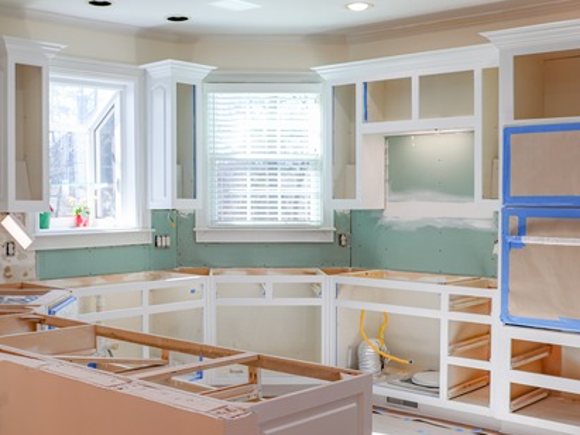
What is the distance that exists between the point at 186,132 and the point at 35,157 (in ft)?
4.13

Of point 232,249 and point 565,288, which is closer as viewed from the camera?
point 565,288

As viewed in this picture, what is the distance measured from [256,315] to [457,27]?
2468 millimetres

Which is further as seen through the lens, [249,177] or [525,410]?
[249,177]

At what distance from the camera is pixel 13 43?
486 centimetres

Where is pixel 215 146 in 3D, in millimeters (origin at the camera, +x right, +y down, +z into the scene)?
(-551, -522, 6147)

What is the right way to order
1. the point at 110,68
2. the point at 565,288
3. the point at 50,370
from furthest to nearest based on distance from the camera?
1. the point at 110,68
2. the point at 565,288
3. the point at 50,370

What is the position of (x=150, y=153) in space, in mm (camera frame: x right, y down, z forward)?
(-999, -458, 5963)

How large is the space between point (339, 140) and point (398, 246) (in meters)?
0.87

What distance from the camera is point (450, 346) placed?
5202 millimetres

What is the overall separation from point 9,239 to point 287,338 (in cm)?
214

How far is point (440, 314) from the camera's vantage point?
5182mm

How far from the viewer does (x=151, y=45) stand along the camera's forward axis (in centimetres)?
607

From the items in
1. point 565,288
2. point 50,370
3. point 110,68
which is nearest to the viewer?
point 50,370

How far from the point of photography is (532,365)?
5.27 metres

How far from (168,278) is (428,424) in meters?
1.93

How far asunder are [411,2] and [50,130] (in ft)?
8.05

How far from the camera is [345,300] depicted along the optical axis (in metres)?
5.74

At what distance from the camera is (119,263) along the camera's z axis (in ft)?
19.2

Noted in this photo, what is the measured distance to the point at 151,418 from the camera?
84.9 inches

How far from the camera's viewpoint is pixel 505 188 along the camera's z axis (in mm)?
4833

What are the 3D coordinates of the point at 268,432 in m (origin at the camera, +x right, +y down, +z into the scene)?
(-0.05, 0.54, 2.08)
